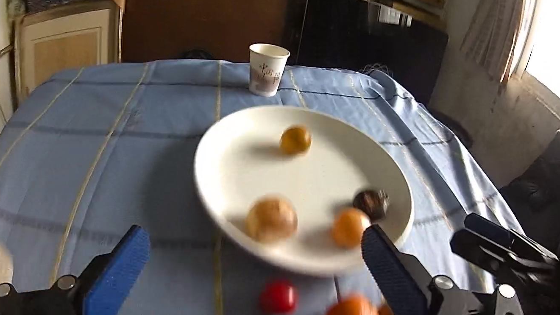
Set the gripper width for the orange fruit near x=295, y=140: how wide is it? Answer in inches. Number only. 1.6
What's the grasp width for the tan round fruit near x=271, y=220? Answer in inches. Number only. 1.8
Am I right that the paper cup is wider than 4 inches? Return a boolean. False
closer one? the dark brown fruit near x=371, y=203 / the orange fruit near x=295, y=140 dark brown fruit
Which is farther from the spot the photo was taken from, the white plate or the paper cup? paper cup
